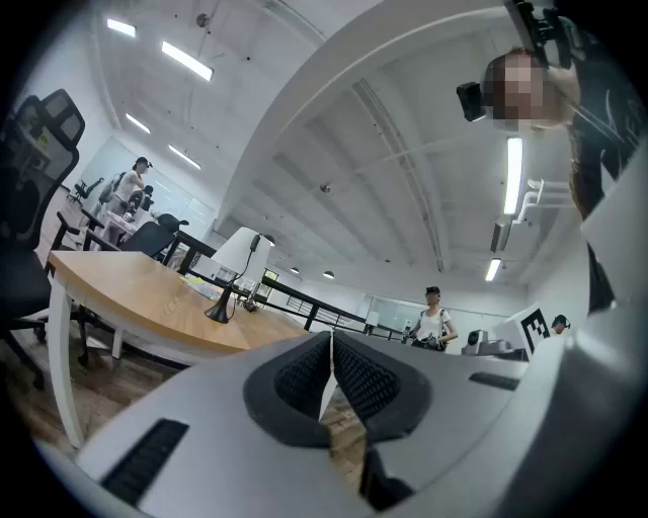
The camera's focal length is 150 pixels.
Question: Find the depth of the lamp at (240, 267). Write can't see it for anything that's not in the picture.
Answer: 1.6 ft

Question: Where along the depth axis is the spot at pixel (295, 219), counting from the camera?
Answer: 16.9 ft

